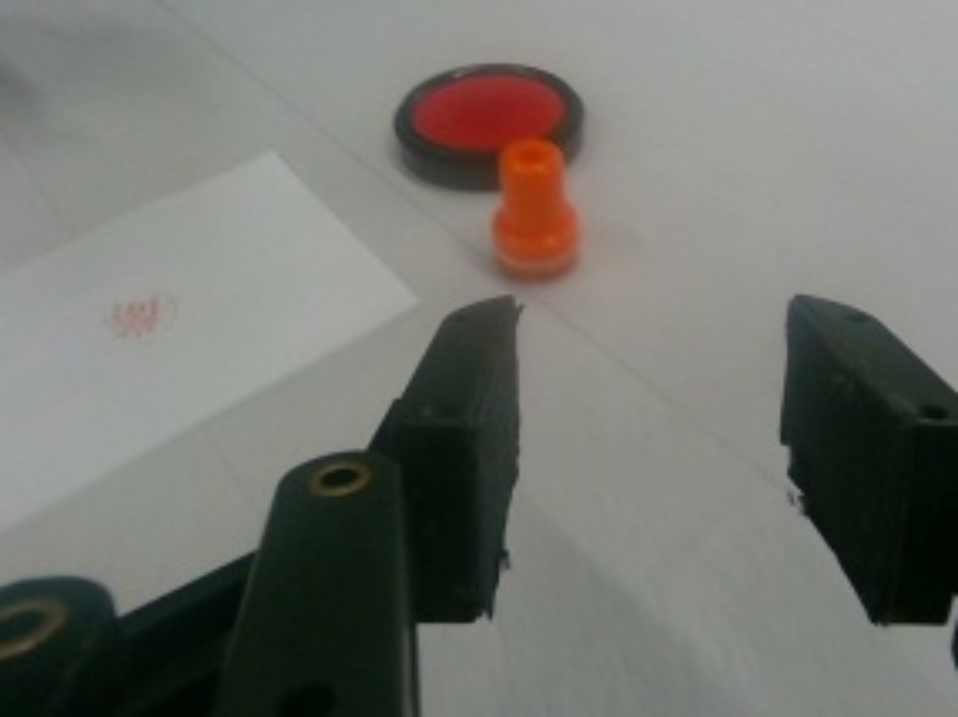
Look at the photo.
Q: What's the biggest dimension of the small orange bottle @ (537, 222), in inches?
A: The longest side of the small orange bottle @ (537, 222) is approximately 1.5 in.
